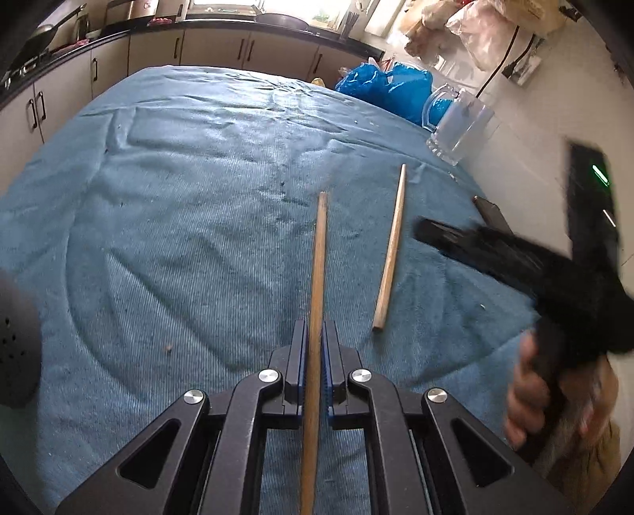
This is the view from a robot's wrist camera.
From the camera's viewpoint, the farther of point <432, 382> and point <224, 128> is point <224, 128>.
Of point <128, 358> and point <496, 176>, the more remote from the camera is point <496, 176>.
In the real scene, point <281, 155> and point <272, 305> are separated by 14.4 centimeters, point to point.
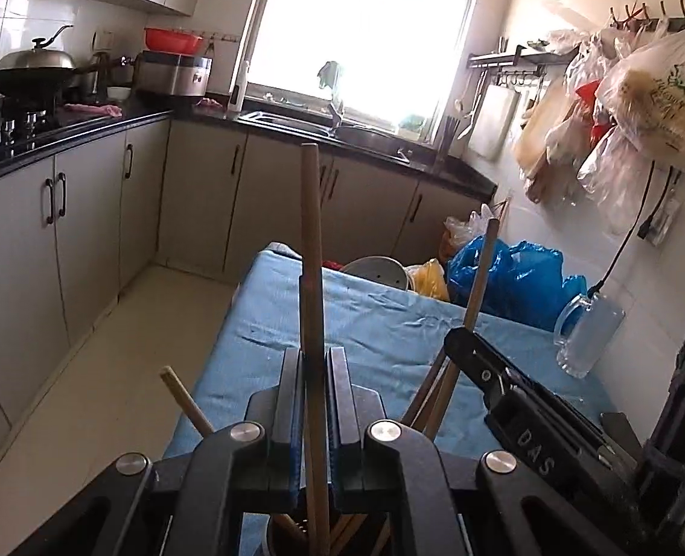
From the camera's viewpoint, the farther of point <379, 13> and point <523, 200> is point <379, 13>.
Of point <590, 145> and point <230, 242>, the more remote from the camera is point <230, 242>.
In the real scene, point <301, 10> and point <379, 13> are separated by 43.0 centimeters, point to point.
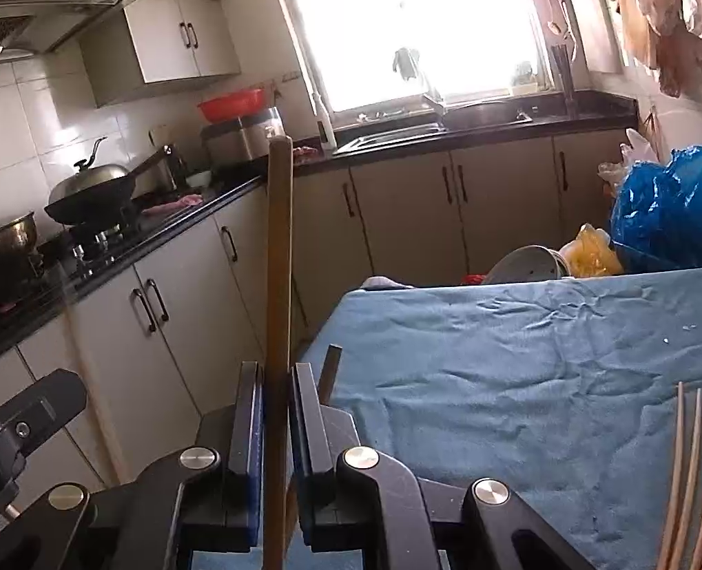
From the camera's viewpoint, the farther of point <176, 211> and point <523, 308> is point <176, 211>.
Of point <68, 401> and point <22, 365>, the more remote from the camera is point <22, 365>.
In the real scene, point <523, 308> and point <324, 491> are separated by 45.7 centimeters, point to point.
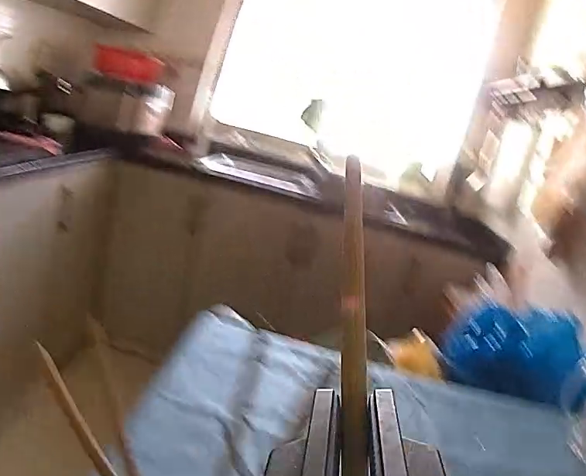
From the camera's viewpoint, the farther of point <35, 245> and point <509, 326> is point <35, 245>.
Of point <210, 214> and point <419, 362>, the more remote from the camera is point <210, 214>.
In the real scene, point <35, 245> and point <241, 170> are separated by 80.0 centimeters, point to point.
